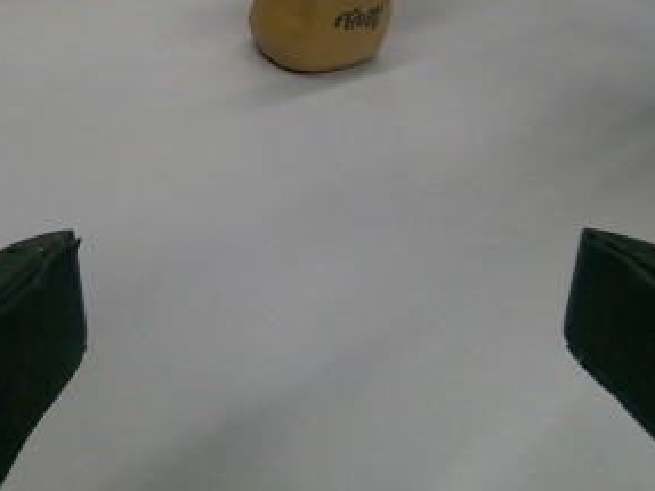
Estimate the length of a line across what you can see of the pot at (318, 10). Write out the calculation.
Actual size ~ 7.9 cm
Edges: (252, 7), (389, 7)
Size in the image = 389 - 252 = 137 px
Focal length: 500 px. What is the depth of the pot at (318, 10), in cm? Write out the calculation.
Depth = focal length * actual size / size in the image = 500 * 7.9 / 137 = 28.8 cm
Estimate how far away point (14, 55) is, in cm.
27.7
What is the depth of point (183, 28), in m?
0.323
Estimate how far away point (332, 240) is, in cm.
19.3
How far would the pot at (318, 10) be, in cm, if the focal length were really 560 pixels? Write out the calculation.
Depth = focal length * actual size / size in the image = 560 * 7.9 / 137 = 32.3 cm
